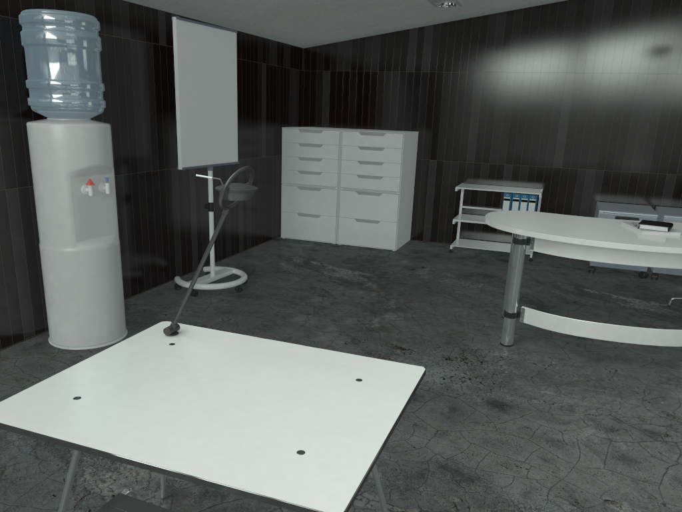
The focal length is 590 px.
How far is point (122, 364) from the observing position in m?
1.64

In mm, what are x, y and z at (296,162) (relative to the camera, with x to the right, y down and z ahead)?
(-464, -967, 6101)

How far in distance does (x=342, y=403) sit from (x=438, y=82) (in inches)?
201

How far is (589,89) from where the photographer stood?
5.54 m

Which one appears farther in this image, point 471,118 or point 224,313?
point 471,118

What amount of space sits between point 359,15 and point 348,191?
1678mm

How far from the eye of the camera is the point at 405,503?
215 cm

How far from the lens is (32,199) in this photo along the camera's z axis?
132 inches

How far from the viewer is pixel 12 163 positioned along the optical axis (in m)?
3.19

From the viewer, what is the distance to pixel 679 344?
3231mm

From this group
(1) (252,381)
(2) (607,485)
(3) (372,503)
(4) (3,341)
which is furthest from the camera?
(4) (3,341)

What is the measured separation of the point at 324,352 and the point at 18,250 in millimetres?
2345

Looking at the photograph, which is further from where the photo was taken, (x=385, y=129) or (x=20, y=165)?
(x=385, y=129)

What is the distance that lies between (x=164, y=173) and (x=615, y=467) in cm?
349

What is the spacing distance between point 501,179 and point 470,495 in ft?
14.1

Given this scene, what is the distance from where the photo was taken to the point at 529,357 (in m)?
3.45

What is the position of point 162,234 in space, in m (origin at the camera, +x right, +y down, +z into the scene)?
(-1.36, -0.16, 4.49)

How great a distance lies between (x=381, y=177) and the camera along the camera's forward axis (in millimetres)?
6412

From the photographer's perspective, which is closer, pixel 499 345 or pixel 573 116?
pixel 499 345

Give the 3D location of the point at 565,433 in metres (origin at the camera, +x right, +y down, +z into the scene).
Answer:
(1.00, 0.79, 2.64)

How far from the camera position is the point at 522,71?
5.71 metres

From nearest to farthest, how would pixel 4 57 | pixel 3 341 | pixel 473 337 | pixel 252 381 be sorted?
1. pixel 252 381
2. pixel 4 57
3. pixel 3 341
4. pixel 473 337

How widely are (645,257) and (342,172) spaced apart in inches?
132
